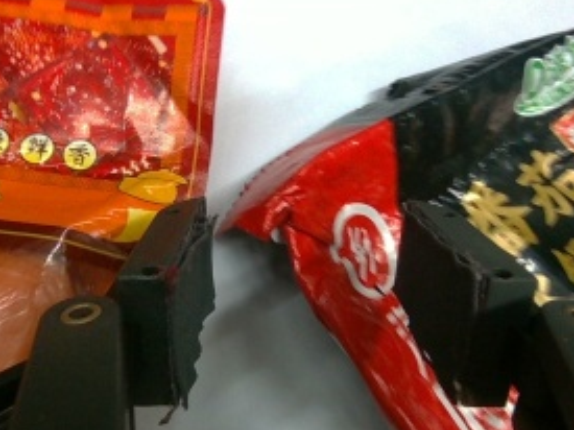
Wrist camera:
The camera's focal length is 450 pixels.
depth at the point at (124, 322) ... 7.1 centimeters.
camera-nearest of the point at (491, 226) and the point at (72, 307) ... The point at (72, 307).
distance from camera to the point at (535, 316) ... 7.1 centimeters.
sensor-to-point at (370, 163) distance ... 12.4 centimeters.
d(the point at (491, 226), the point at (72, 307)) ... 11.9 centimeters.
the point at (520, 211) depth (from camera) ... 14.2 centimeters.
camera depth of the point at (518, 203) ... 14.3 centimeters.
